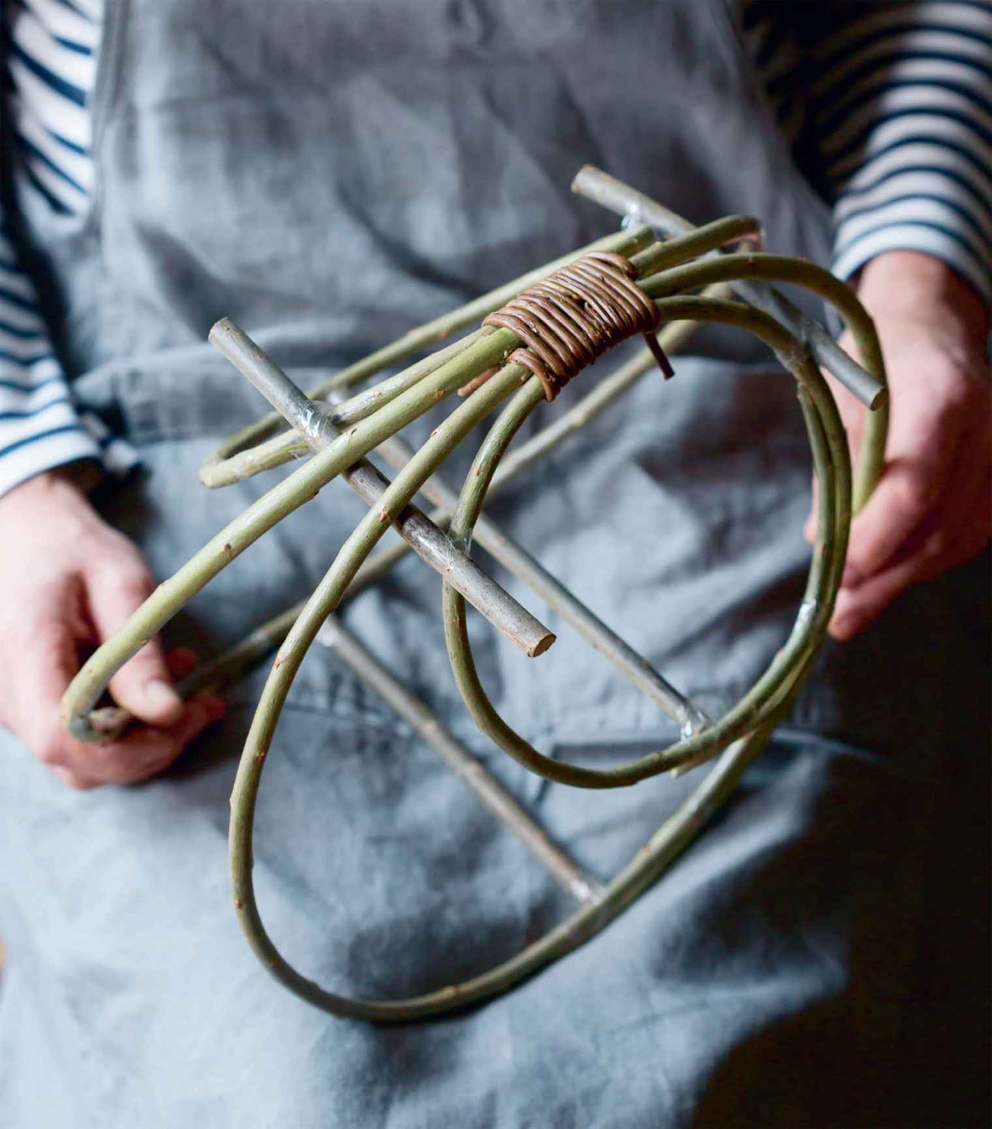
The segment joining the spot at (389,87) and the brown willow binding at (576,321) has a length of 34.9 cm.
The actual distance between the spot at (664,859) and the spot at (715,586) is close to 15.2 cm.
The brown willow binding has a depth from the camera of 62.2 cm.
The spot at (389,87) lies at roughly 91.6 cm from the camera.
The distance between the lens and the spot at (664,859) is 84.0 cm.
